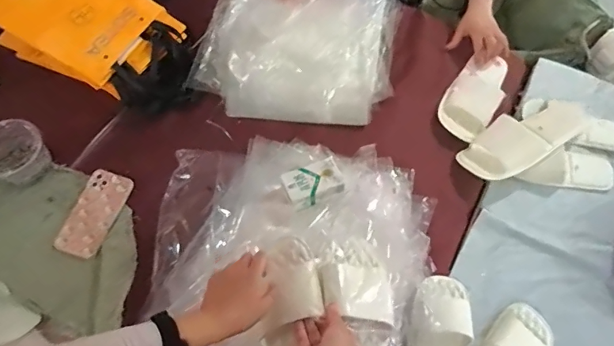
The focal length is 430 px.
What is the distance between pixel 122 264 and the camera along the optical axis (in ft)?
2.385

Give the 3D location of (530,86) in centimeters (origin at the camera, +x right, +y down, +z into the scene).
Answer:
(50.7, -19.5, 97.9)

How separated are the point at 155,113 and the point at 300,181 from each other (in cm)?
33.0

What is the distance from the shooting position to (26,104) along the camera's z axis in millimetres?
1041

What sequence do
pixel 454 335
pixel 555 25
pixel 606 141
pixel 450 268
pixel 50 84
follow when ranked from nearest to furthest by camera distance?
pixel 454 335 → pixel 450 268 → pixel 606 141 → pixel 50 84 → pixel 555 25

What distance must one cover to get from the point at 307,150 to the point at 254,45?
0.282 m

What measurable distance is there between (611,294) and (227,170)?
749 mm

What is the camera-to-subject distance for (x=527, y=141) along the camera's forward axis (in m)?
0.844

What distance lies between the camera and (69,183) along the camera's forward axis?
80.4 cm

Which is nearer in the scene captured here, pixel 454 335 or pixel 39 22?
pixel 454 335

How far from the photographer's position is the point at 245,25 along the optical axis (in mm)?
967

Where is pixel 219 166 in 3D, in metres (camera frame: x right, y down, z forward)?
(-0.165, -0.011, 0.815)

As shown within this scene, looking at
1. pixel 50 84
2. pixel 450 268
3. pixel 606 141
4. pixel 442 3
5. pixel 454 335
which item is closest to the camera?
pixel 454 335

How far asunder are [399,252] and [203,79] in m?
0.519

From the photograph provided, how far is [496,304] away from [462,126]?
14.13 inches

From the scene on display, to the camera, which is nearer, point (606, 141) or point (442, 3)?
point (606, 141)

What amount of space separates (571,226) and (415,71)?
448 millimetres

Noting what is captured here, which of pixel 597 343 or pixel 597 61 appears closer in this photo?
pixel 597 343

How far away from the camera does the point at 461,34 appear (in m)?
1.005

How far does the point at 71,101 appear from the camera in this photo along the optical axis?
3.507ft

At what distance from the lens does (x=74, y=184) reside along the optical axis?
80.4 centimetres

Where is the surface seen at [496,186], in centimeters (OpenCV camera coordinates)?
(38.0, 2.7, 86.7)

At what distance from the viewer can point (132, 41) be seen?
32.89 inches
